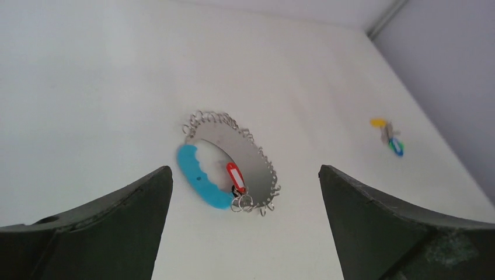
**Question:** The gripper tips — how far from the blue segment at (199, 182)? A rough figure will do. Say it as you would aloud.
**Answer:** Two hundred twenty-two millimetres

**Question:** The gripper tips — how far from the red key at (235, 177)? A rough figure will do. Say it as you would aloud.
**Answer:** Two hundred thirty millimetres

